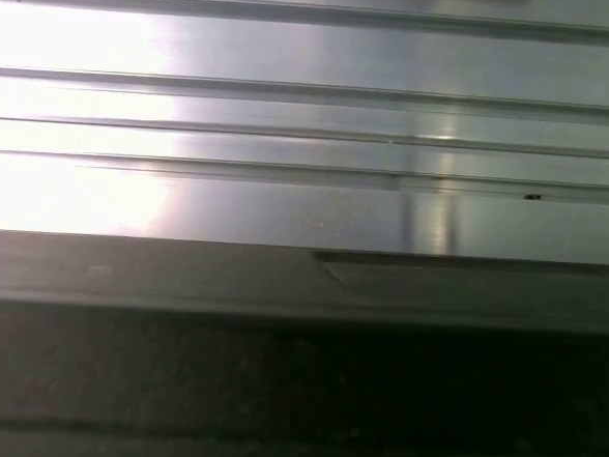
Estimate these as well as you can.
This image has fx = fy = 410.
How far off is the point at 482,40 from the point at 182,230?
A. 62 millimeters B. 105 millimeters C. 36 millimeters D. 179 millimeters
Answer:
D
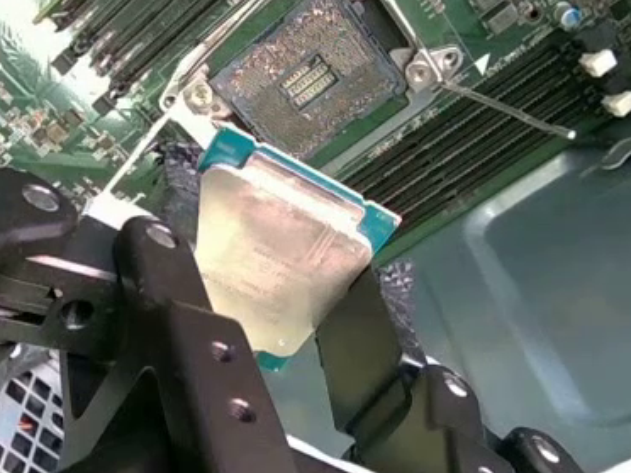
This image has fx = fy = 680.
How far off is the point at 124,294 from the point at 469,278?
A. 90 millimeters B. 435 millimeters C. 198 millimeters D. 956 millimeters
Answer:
C
